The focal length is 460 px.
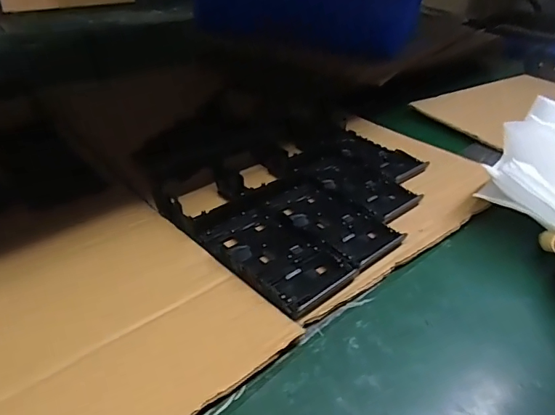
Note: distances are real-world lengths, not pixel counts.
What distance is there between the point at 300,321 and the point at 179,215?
6.48 inches

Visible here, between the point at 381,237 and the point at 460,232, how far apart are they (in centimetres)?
10.3

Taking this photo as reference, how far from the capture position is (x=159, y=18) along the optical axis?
1155 millimetres

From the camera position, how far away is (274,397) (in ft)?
1.006

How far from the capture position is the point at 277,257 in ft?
1.331

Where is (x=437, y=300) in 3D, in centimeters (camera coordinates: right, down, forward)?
(14.1, 8.2, 40.1)

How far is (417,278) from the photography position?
42.0 cm

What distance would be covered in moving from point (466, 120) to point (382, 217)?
75.8 centimetres

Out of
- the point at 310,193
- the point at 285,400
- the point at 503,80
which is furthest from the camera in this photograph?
the point at 503,80

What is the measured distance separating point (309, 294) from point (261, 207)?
13.2 centimetres

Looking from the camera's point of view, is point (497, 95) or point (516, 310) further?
point (497, 95)

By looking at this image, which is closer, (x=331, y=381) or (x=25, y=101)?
(x=331, y=381)

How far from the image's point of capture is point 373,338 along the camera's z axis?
0.357 meters

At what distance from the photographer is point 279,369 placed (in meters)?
0.327

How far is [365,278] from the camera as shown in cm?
39.4

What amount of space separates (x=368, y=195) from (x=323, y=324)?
191 mm

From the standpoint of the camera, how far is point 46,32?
1.017 meters

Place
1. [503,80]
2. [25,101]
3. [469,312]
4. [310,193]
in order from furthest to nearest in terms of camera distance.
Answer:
1. [503,80]
2. [25,101]
3. [310,193]
4. [469,312]

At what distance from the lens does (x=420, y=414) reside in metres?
0.310

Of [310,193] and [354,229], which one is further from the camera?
[310,193]

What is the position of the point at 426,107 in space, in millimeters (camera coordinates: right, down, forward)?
(371, -248, 1135)

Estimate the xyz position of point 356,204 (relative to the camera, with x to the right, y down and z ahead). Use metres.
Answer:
(0.083, -0.003, 0.482)

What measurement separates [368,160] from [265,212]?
6.83 inches
